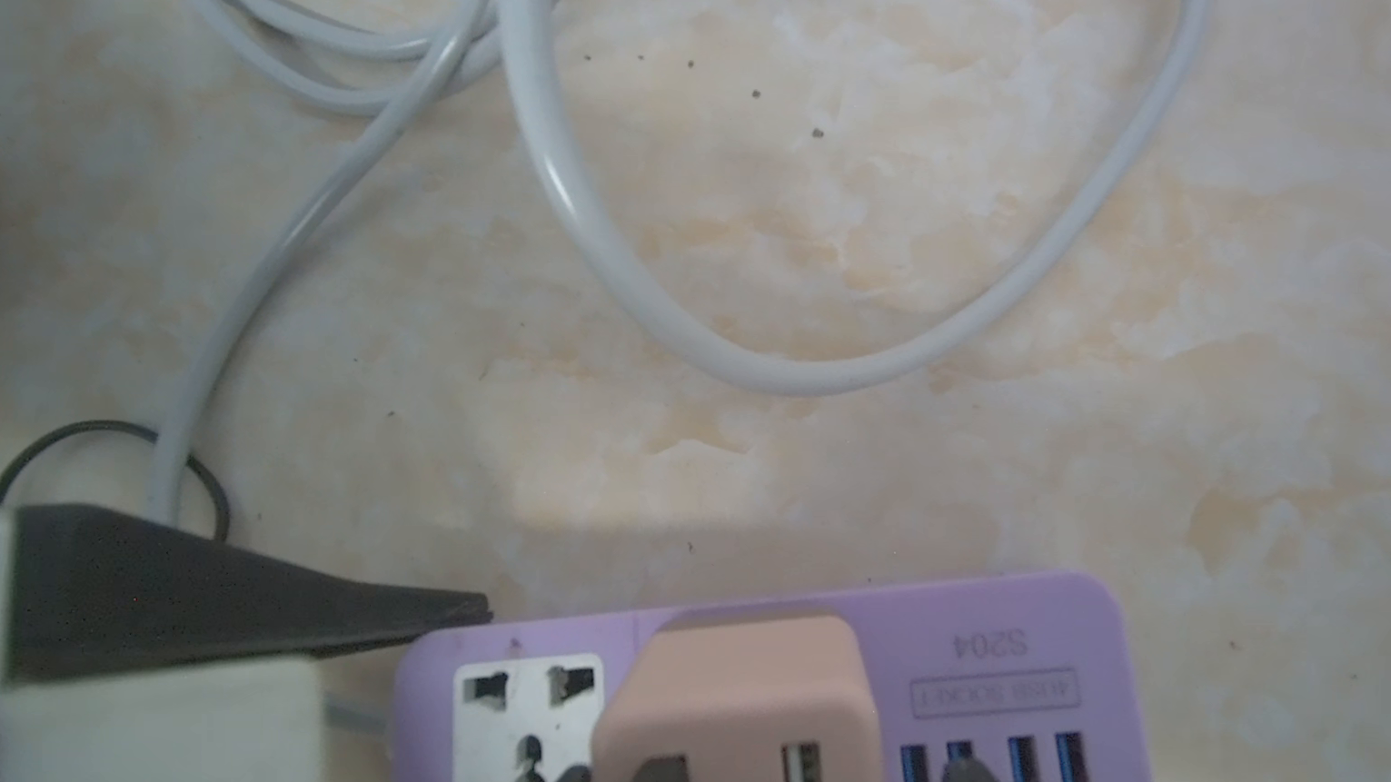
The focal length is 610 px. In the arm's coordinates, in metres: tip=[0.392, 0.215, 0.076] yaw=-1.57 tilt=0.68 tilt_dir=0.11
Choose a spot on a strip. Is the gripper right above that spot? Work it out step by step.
Strip: pixel (998, 691)
Spot straight below the gripper: (778, 761)
Gap right in the image ≈ 0.039 m
Gap up in the image ≈ 0.006 m
Image right, in the arm's axes = (cos(yaw), sin(yaw)) = (cos(-1.57), sin(-1.57)) = (0.001, -1.000)
Image up, in the arm's axes = (-sin(yaw), cos(yaw)) = (1.000, 0.001)
Move = gap right · image right + gap up · image up = 0.039 · (0.001, -1.000) + 0.006 · (1.000, 0.001) = (0.006, -0.039) m
Target = tip + move = (0.392, 0.215) + (0.006, -0.039) = (0.398, 0.176) m
Length of the move = √(0.006² + (-0.039)²) = 0.039 m
Lined up (within 0.02 m)? 0.039 ≥ 0.02, so no
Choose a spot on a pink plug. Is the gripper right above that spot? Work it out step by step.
Pink plug: pixel (743, 691)
Spot straight below the gripper: (778, 761)
Gap right in the image ≈ -0.004 m
Gap up in the image ≈ 0.013 m
Image right, in the arm's axes = (cos(yaw), sin(yaw)) = (cos(-1.57), sin(-1.57)) = (0.001, -1.000)
Image up, in the arm's axes = (-sin(yaw), cos(yaw)) = (1.000, 0.001)
Move = gap right · image right + gap up · image up = -0.004 · (0.001, -1.000) + 0.013 · (1.000, 0.001) = (0.013, 0.004) m
Target = tip + move = (0.392, 0.215) + (0.013, 0.004) = (0.405, 0.219) m
Length of the move = √(0.013² + 0.004²) = 0.014 m
Lined up (within 0.02 m)? 0.014 < 0.02, so yes
